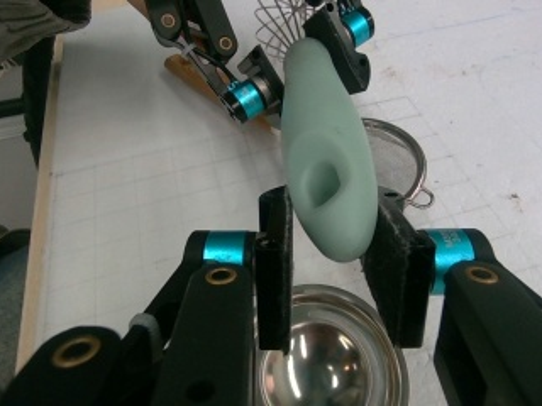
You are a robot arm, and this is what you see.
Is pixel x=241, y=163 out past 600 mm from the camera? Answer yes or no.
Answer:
No.
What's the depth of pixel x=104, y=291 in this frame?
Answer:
18.7 cm.
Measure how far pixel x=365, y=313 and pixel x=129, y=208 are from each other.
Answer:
14.2 cm.
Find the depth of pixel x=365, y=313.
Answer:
15.9 cm.
